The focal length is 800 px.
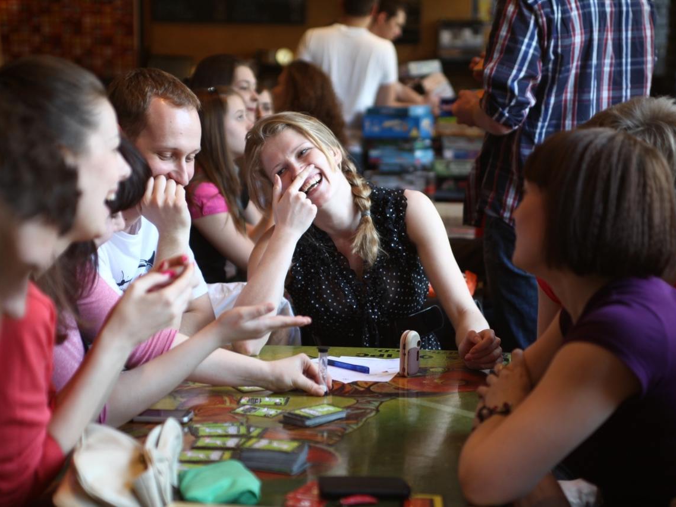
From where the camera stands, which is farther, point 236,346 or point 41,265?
point 236,346

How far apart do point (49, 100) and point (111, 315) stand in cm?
34

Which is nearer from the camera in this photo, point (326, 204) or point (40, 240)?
point (40, 240)

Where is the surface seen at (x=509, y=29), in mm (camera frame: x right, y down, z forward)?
(589, -769, 2749)

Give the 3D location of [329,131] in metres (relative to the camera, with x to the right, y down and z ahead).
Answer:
(-0.03, -0.36, 2.36)

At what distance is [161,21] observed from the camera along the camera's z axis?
24.4ft

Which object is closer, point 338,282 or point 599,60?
point 338,282

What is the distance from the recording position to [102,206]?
3.96 feet

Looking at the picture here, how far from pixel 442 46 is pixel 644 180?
612 cm

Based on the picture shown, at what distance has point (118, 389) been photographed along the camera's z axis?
1.42m

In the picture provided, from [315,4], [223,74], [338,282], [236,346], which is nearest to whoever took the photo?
[236,346]

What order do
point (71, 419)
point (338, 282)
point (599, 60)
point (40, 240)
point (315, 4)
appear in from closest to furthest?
point (40, 240)
point (71, 419)
point (338, 282)
point (599, 60)
point (315, 4)

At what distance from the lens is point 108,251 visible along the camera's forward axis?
1985 millimetres

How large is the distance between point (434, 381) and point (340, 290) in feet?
2.17

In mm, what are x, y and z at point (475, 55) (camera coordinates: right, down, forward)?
(1185, -1701, 6884)

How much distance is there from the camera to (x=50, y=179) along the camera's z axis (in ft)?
3.12

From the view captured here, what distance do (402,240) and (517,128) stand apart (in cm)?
85

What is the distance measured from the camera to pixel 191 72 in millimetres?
6826

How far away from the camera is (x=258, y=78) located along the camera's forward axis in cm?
712

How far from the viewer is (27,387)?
1.06 meters

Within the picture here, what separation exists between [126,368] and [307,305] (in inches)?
31.8

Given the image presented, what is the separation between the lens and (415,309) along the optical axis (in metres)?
2.33

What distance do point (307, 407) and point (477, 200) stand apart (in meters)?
1.75
